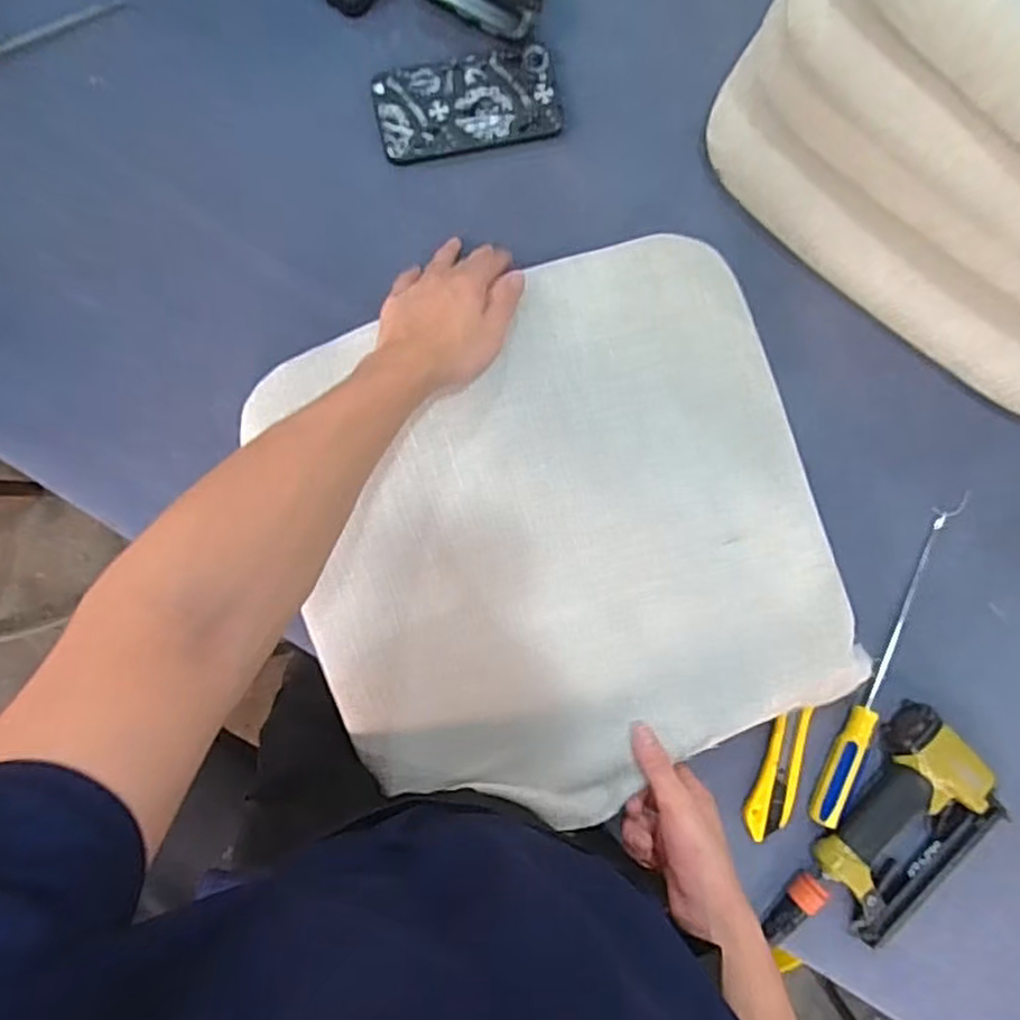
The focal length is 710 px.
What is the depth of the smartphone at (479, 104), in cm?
62.5
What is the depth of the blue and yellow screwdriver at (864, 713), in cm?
66.0
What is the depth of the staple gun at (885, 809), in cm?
66.2
